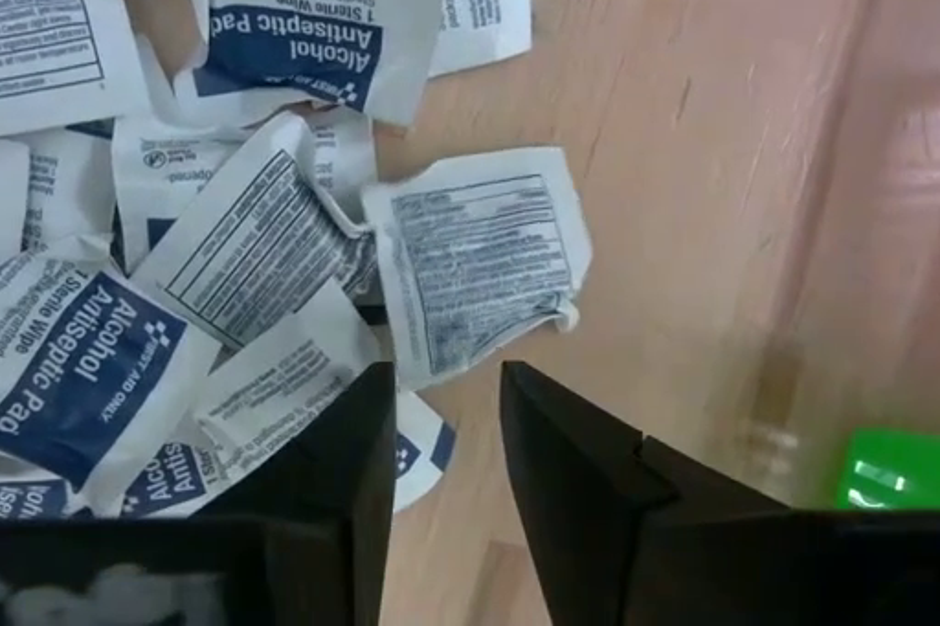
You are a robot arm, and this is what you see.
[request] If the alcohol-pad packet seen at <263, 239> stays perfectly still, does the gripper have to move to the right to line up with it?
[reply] no
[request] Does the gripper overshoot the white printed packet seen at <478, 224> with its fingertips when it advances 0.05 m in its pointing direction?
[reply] yes
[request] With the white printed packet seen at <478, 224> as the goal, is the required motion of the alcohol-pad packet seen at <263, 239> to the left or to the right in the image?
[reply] right
